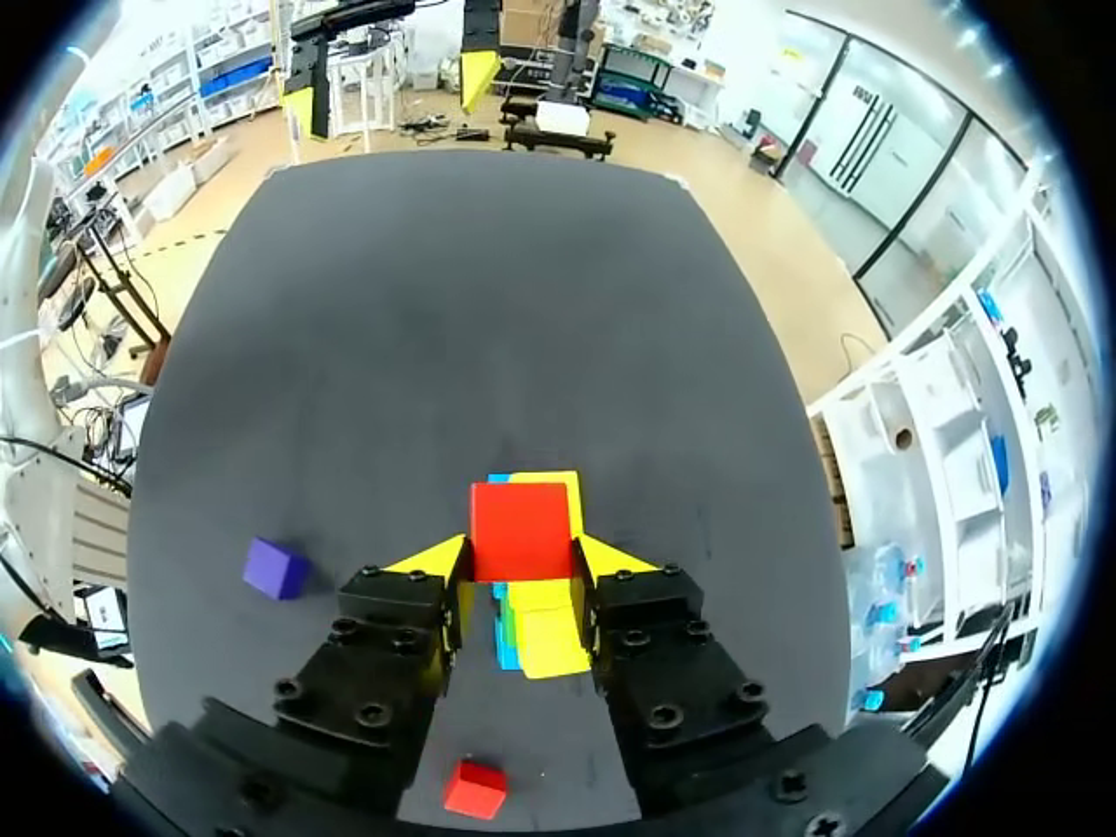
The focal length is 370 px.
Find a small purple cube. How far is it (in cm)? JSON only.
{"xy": [276, 571], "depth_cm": 16.2}
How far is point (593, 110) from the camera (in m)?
2.73
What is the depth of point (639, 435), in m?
0.28
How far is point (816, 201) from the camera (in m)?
2.77
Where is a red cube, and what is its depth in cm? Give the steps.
Position in the image: (520, 536)
Opposite edges: (471, 532), (571, 532)
Size in the image = 571 - 471 = 100 px
Real size ~ 3.1 cm
Distance from the camera = focal length * real size / size in the image = 370 * 3.1 / 100 = 11.5 cm
